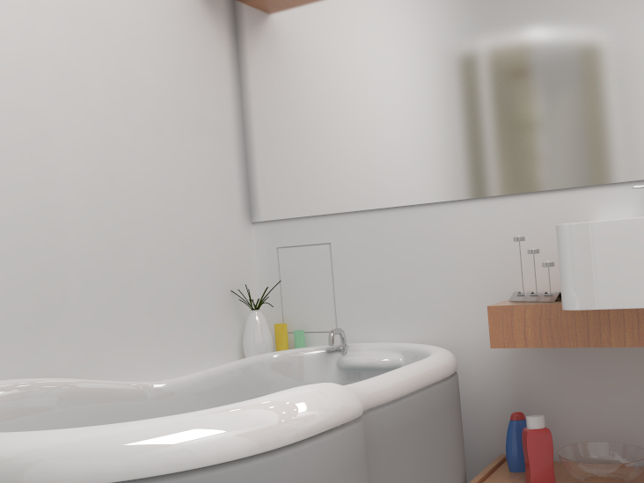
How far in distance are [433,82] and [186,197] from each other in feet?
3.10

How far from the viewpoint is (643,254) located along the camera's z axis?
6.15 ft

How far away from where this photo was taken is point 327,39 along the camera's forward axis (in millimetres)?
2887

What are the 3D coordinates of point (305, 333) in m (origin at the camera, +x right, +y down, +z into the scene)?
(-0.06, 0.35, 2.97)

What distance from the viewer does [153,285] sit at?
8.36ft

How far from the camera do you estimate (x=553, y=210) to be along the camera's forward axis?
251cm

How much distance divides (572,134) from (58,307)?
1643 mm

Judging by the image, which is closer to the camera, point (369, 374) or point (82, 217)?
point (82, 217)

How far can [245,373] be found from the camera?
2.55 meters

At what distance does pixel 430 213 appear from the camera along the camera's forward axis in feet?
8.91

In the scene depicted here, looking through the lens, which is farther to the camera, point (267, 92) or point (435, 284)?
point (267, 92)

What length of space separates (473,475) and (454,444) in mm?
458

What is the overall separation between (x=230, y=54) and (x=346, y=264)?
938 millimetres

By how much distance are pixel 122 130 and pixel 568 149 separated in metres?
1.41

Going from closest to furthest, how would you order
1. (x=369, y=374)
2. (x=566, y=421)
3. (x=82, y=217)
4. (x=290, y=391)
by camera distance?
(x=290, y=391) → (x=82, y=217) → (x=566, y=421) → (x=369, y=374)

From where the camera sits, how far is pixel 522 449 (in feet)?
7.98

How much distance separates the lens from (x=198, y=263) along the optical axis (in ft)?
9.07

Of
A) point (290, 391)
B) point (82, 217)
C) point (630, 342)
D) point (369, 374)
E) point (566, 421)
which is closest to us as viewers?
point (290, 391)

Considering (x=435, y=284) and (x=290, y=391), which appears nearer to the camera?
(x=290, y=391)

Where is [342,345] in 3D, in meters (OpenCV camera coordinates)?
(0.07, 0.37, 2.74)

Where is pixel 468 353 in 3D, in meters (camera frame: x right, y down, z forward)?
(0.50, 0.38, 2.66)

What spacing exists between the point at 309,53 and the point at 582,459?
5.57 feet

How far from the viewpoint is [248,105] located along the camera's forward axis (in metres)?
3.07
